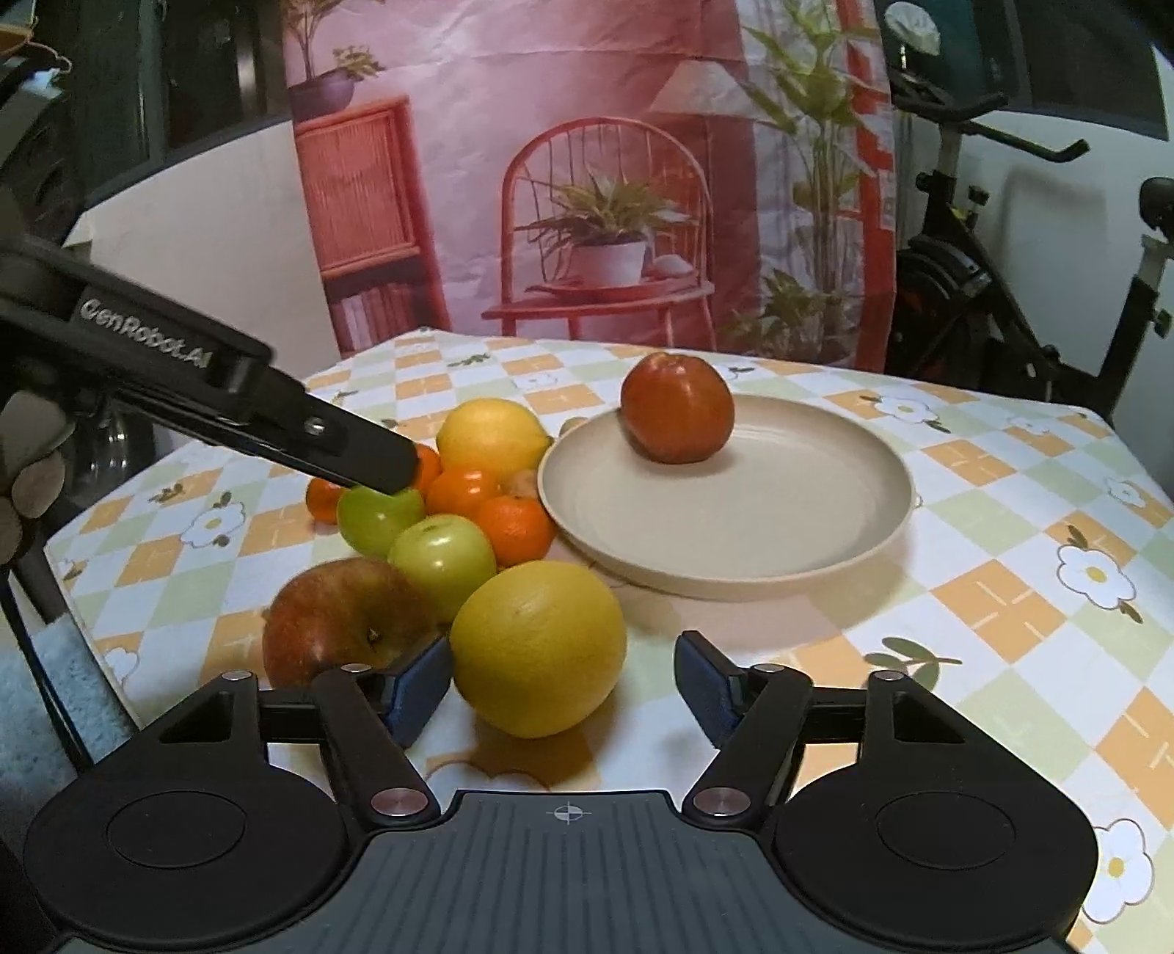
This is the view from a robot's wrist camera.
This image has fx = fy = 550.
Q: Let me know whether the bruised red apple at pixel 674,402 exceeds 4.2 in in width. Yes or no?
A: No
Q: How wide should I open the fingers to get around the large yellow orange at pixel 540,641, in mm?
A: Roughly 49 mm
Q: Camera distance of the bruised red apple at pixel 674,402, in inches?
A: Roughly 11.5 in
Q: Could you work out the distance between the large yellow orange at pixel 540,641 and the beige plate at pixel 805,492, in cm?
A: Roughly 20.1 cm
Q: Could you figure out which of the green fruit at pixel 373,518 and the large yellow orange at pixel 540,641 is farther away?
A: The green fruit
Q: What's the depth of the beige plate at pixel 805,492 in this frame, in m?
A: Roughly 0.275 m
